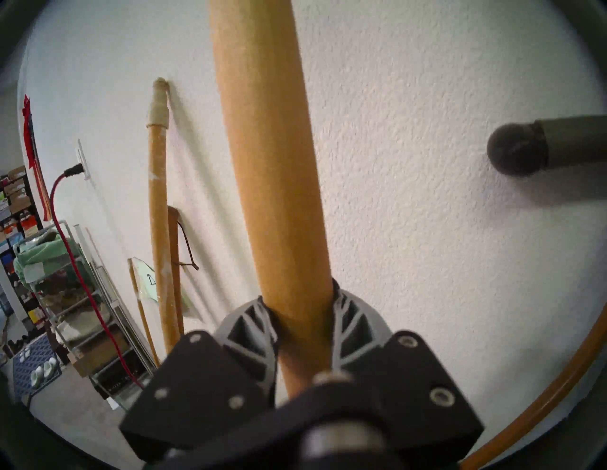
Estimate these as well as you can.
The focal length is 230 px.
point (114,200) depth value:
528 mm
nearest to cam (point (313,268)|point (172,261)):
point (313,268)
relative depth point (340,224) wrt point (415,176):
56 mm
point (257,312) z-depth:
101 mm
point (397,104) distance to camera:
183 mm
3D distance between point (397,104) and point (257,312):
193 mm
